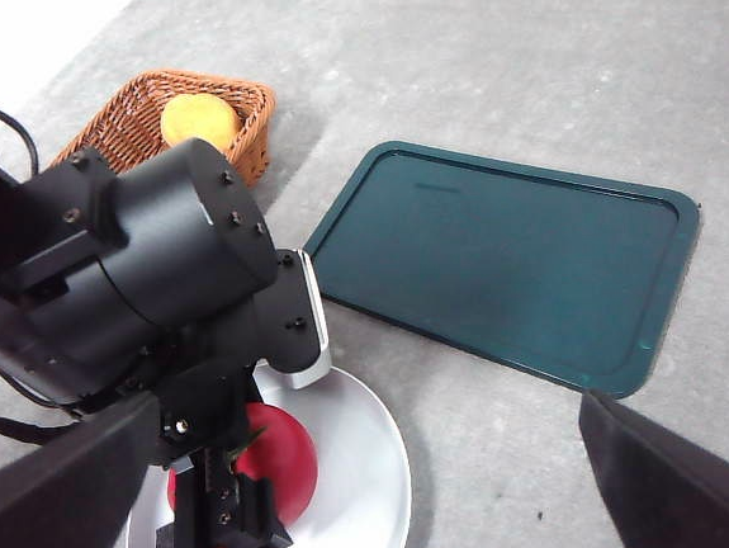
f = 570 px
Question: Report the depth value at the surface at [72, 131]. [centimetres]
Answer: 68.4

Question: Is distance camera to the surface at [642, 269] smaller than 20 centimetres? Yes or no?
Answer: No

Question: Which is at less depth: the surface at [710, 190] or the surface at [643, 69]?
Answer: surface at [710, 190]

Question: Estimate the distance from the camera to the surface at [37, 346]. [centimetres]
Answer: 18.9

